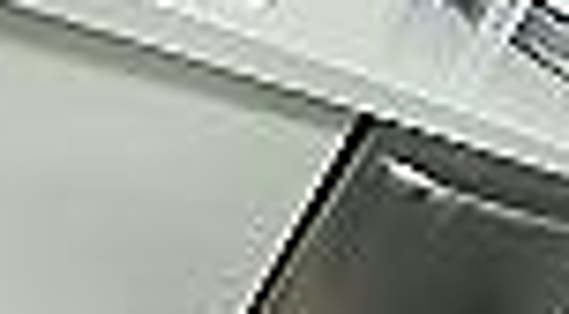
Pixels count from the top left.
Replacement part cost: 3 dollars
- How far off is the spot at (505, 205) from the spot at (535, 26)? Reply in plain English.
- The real-world distance between the spot at (535, 26) and the spot at (505, 205) is approximately 0.587 m.
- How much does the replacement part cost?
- 3 dollars
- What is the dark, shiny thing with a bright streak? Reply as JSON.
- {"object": "dark glossy panel, exact identity unclear"}
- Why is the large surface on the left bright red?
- It isn't red; the large surface on the left is a pale grey or off-white.
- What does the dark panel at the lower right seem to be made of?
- It looks like something smooth and shiny, possibly metal or glass, but the photo is too blurry to be sure.
